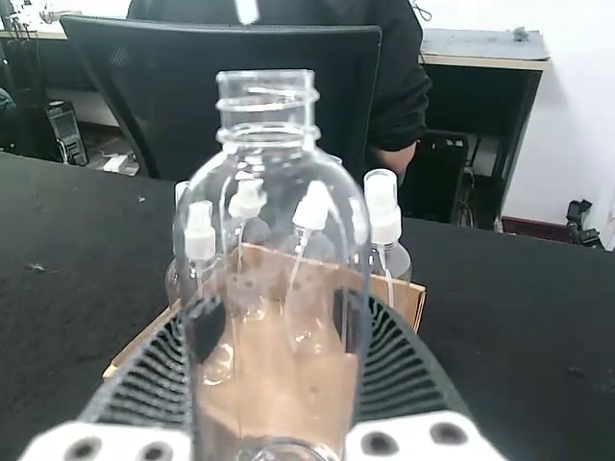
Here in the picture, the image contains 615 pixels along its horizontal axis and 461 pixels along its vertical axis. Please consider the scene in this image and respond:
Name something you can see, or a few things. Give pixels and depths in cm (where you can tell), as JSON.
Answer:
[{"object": "capped bottles", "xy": [381, 206], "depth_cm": 27.0}, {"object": "open bottle", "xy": [274, 288]}]

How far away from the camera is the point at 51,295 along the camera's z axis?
1.199ft

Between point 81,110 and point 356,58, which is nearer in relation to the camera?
point 356,58

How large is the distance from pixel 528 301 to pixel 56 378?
1.157 ft

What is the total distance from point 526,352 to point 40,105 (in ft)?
6.585

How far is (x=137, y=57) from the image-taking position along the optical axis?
0.598 meters

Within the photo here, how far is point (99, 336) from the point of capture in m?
0.326

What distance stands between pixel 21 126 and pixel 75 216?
1.606 meters

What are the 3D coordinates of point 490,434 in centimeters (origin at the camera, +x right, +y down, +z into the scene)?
(11.1, 12.3, 25.8)

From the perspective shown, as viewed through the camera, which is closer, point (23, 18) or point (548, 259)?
point (548, 259)

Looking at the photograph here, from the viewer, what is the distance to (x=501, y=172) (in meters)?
1.658

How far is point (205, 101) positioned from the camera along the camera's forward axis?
626 mm

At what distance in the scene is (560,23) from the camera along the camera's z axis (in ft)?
4.632

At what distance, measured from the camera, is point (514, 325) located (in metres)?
0.328

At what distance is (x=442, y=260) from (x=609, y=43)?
1.350 metres

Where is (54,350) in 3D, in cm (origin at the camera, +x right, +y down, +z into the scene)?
(-17.9, 8.9, 31.7)

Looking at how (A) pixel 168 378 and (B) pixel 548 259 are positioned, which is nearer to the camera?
(A) pixel 168 378

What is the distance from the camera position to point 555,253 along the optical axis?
0.399m
